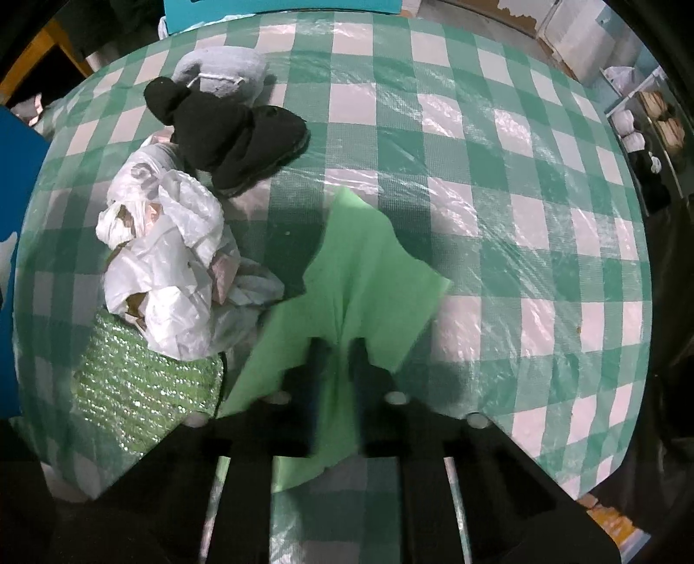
nearer the camera, point 109,291 or point 491,169	Point 109,291.
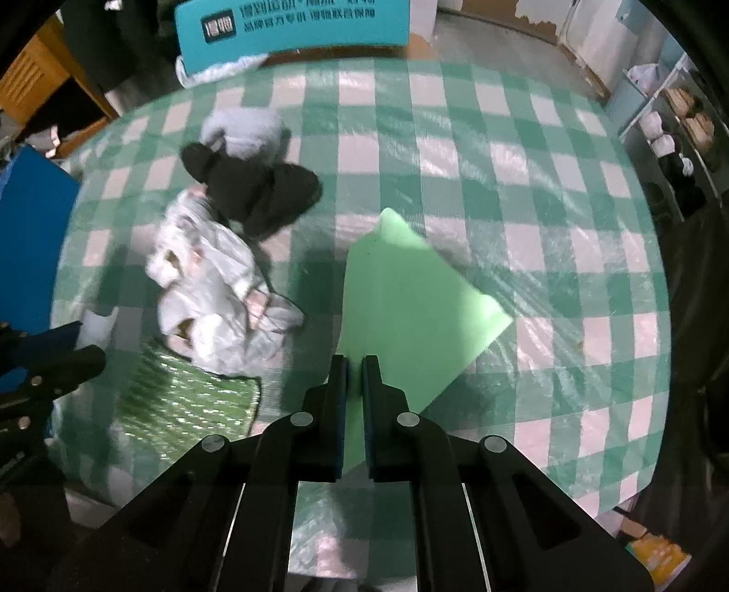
nearer the camera, point 555,325 or point 359,82	Point 555,325.
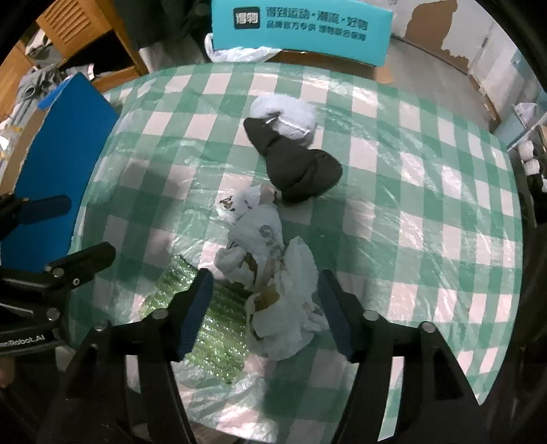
nearer the camera, point 262,279 or point 89,170	Point 262,279.
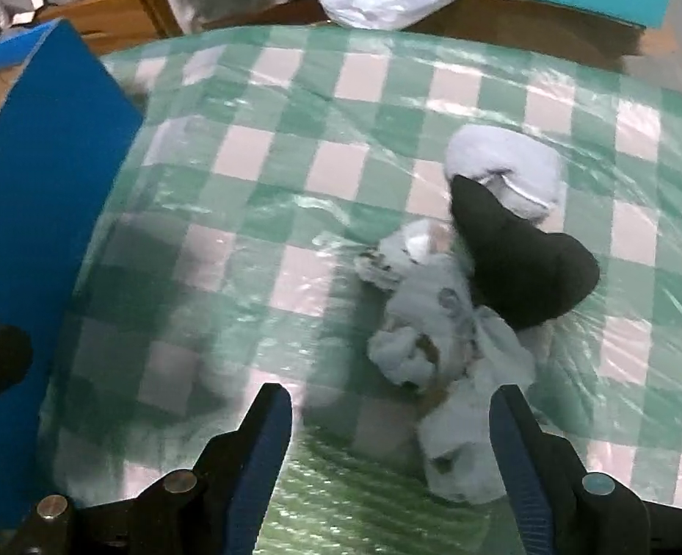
nearer the camera, point 187,378 or point 183,481	Point 183,481.
